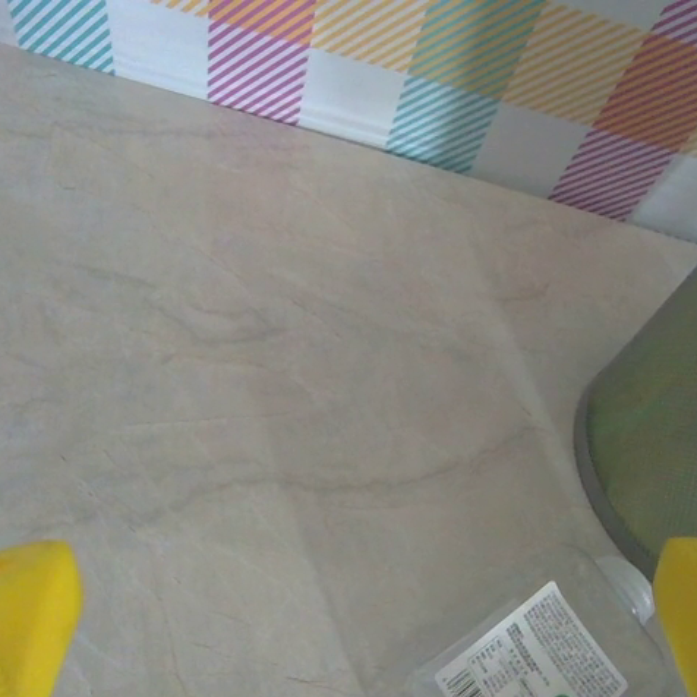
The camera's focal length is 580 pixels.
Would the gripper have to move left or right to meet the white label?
To grasp the white label, the jaws have to slide right.
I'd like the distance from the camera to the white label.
The camera sees the white label at a depth of 11.1 inches.
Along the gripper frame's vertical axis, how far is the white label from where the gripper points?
In tool coordinates, the vertical delta from the gripper's pointing axis to the white label is 7.4 inches down.
